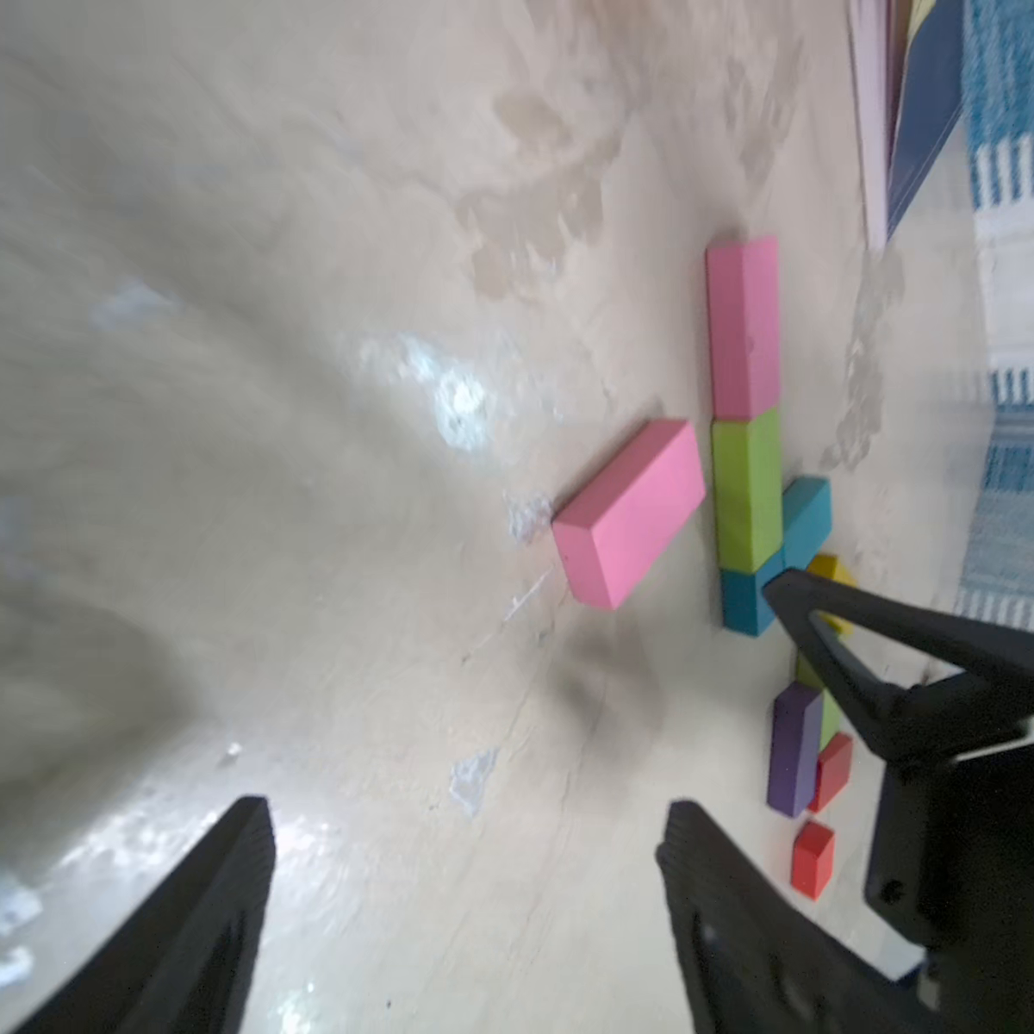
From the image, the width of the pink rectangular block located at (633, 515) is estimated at 3.2 cm.
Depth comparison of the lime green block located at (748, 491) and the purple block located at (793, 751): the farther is the purple block.
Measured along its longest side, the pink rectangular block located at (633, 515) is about 6.3 cm.
